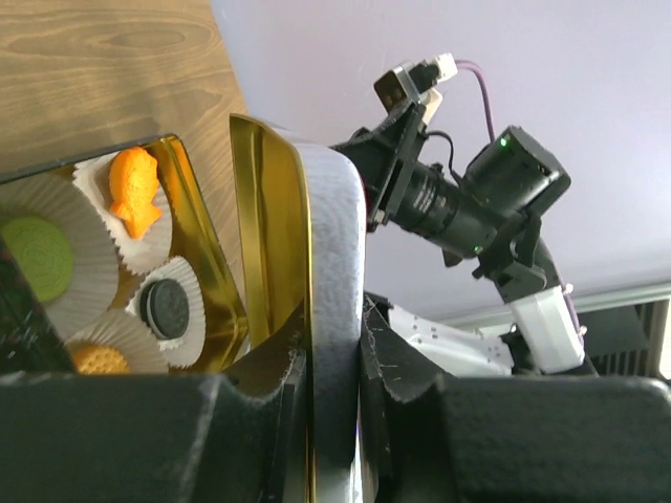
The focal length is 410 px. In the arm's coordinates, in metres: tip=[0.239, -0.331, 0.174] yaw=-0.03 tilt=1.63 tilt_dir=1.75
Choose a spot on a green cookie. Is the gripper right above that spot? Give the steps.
Green cookie: pixel (38, 245)
Going straight down, the gripper lands at: (74, 348)
Offset right in the picture ≈ -0.022 m
Offset up in the picture ≈ 0.056 m
Picture right, in the arm's axes = (cos(yaw), sin(yaw)) = (cos(-0.03), sin(-0.03)) = (1.000, -0.030)
Picture up, in the arm's axes = (-sin(yaw), cos(yaw)) = (0.030, 1.000)
Move = offset right × picture right + offset up × picture up = -0.022 × (1.000, -0.030) + 0.056 × (0.030, 1.000) = (-0.020, 0.057) m
New position = tip + move = (0.239, -0.331) + (-0.020, 0.057) = (0.219, -0.274) m
Distance to move = √((-0.020)² + 0.057²) = 0.060 m
Lined up (within 0.02 m)? 0.060 ≥ 0.02, so no
